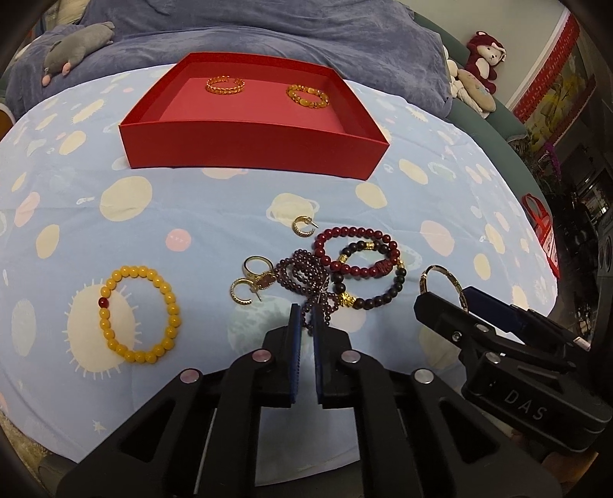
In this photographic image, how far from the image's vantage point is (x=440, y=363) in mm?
152

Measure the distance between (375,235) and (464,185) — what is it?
10.13 inches

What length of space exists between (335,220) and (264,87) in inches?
10.36

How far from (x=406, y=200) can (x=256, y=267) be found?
17.9cm

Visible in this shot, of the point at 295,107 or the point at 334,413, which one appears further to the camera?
the point at 295,107

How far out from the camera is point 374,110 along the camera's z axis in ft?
1.172

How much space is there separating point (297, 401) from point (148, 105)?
28.9 centimetres

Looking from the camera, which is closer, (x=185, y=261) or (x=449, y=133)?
(x=185, y=261)

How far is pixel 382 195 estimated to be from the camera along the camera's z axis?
231 mm

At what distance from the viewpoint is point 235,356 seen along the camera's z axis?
0.124 metres

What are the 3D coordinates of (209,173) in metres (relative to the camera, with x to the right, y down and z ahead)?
(-0.084, -0.065, 0.186)

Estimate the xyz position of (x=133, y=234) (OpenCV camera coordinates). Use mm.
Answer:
(-128, -10, 139)

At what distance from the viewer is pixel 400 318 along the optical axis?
0.543 ft

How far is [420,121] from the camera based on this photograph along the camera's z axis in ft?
1.355

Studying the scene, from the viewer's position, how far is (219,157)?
0.596 feet

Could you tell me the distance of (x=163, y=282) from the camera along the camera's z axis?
128 mm

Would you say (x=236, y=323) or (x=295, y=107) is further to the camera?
(x=295, y=107)
